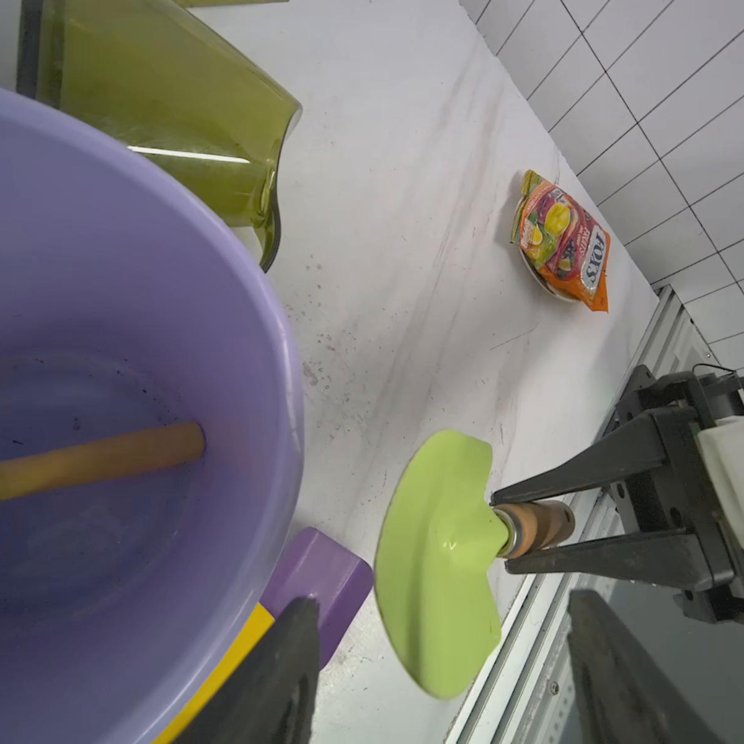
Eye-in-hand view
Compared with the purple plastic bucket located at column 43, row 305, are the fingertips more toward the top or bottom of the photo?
Bottom.
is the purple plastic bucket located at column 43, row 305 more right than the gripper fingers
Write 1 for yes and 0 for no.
0
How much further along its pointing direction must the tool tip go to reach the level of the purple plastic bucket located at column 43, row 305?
Approximately 0.147 metres.
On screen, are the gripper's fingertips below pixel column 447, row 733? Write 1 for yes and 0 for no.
0.
